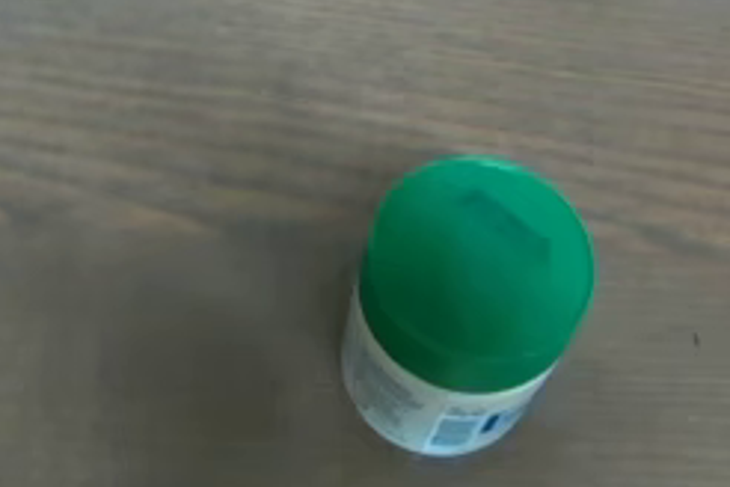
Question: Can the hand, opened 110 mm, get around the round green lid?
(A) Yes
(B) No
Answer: A

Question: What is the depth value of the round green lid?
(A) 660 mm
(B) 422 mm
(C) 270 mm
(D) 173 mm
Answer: C

